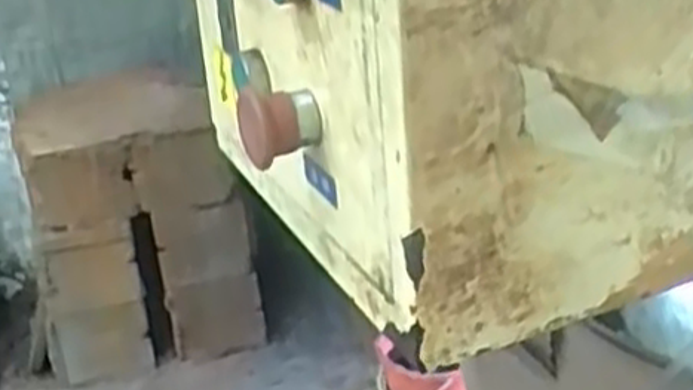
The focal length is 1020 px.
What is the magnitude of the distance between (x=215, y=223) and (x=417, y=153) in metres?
1.916

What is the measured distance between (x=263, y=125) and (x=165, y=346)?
191.1 centimetres

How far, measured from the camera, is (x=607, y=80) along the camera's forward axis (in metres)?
0.417

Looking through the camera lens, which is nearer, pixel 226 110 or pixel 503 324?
pixel 503 324

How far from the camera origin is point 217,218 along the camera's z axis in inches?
90.04

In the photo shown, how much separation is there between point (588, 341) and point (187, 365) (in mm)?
1752

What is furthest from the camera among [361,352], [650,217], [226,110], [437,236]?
[361,352]

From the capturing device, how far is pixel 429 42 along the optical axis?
37.7 centimetres

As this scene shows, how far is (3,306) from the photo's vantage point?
2391mm

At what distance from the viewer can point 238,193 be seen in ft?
7.433

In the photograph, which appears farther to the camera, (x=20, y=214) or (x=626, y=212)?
(x=20, y=214)

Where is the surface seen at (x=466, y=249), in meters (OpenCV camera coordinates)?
(0.050, 0.023, 0.421)

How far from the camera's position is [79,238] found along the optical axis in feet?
6.886

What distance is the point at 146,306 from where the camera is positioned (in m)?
2.247

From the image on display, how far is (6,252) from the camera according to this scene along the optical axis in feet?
8.029

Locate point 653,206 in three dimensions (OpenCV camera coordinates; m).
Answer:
(0.140, 0.005, 0.459)

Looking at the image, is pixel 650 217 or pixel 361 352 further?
pixel 361 352

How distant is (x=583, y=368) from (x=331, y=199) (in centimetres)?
22.3

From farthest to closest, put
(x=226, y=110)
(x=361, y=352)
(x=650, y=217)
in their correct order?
1. (x=361, y=352)
2. (x=226, y=110)
3. (x=650, y=217)

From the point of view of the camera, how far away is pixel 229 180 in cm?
225.9

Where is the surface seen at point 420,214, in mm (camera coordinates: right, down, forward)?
(30, 8, 405)

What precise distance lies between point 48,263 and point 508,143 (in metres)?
1.885

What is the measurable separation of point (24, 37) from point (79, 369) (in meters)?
0.812
